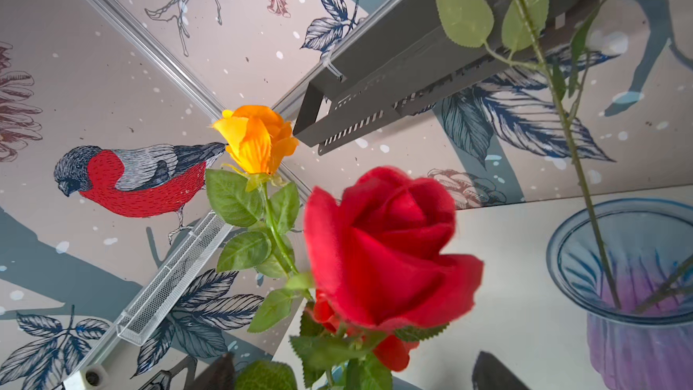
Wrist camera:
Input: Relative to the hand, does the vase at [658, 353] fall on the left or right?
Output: Right.
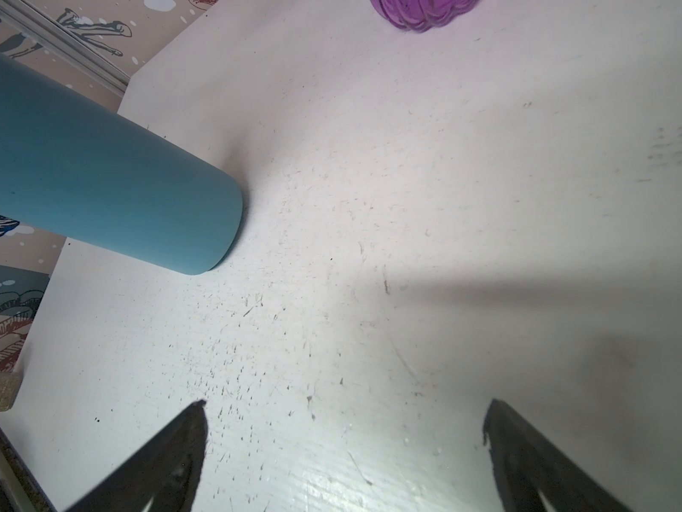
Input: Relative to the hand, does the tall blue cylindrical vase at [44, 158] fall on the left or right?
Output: Left.
